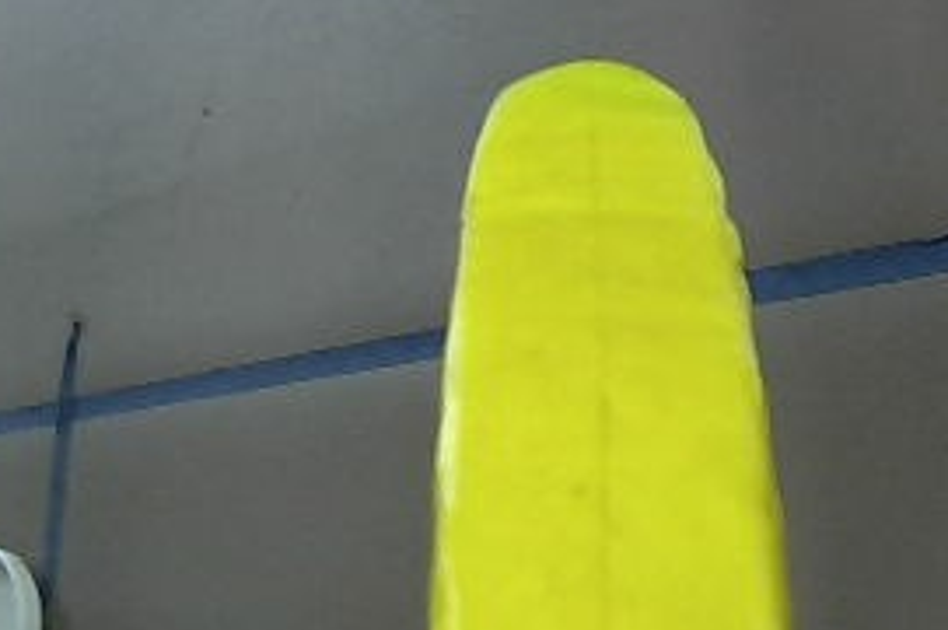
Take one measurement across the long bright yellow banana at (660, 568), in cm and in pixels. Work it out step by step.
Physical size: about 2.7 cm
Edges: (435, 568), (785, 568)
Size in the image = 785 - 435 = 350 px
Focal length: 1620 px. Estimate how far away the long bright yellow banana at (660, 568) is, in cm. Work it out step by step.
Depth = focal length * physical size / size in the image = 1620 * 2.7 / 350 = 12.5 cm
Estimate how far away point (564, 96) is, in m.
0.150
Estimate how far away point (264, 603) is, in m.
0.547
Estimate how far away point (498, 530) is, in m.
0.125
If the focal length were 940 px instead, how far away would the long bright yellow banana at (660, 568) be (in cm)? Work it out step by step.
Depth = focal length * physical size / size in the image = 940 * 2.7 / 350 = 7.3 cm
